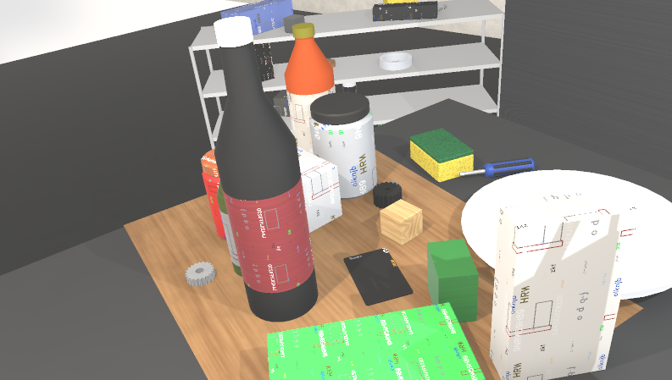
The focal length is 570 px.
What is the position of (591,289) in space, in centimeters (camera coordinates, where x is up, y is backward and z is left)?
(-7.8, -44.7, -20.1)

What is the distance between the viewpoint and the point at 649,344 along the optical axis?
520 mm

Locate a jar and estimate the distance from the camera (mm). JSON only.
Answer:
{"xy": [346, 140], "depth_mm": 725}

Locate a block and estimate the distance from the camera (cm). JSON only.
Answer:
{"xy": [453, 278], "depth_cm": 53.3}

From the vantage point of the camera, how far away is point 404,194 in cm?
77.6

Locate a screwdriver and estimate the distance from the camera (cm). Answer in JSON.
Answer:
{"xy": [504, 167], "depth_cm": 78.1}

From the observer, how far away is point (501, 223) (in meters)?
0.440

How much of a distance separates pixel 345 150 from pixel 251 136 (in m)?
0.259

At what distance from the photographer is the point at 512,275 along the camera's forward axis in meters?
0.434

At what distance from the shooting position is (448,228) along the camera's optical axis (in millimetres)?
699

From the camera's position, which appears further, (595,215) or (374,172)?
(374,172)

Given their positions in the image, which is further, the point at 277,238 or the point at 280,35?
the point at 280,35

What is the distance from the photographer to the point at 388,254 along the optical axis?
0.666 m

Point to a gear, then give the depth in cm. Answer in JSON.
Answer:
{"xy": [386, 194], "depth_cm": 74.2}

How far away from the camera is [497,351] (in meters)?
0.500

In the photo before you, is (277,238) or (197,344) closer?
(277,238)

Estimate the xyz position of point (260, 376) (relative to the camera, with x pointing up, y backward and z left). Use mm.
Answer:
(-174, -530, 70)

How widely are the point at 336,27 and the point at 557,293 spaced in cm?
129.6

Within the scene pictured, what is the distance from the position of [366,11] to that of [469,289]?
1352 mm

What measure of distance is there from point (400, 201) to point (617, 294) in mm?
290

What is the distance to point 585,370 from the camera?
49.6cm
